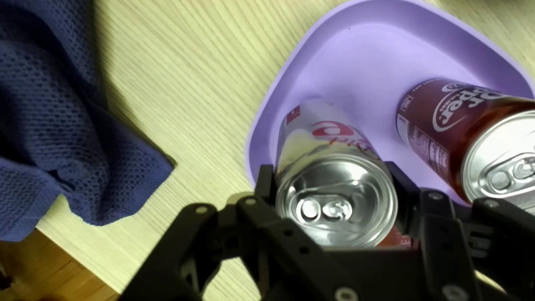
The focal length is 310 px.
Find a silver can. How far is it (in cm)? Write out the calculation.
Pixel: (337, 197)
Edges: (276, 172), (390, 174)
Apparent span = sqrt((390 - 276)^2 + (174 - 172)^2) = 114 px
Actual span ≈ 5.1 cm
Distance from the camera = focal length * actual span / apparent span = 310 * 5.1 / 114 = 13.9 cm
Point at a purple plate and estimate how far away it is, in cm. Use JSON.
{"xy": [381, 45], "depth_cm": 22.2}
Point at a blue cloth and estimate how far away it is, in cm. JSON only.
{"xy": [73, 155], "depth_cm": 22.6}
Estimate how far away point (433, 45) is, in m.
0.218
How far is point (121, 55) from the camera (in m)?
0.247
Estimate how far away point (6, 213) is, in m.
0.254
